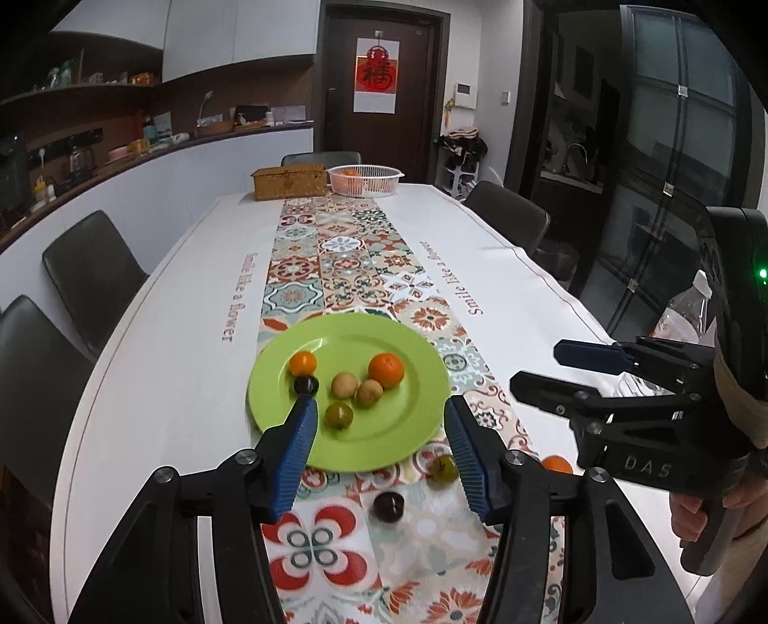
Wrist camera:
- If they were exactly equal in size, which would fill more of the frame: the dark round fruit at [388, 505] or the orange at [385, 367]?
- The dark round fruit
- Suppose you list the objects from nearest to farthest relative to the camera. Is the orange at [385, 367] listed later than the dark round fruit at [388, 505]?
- Yes
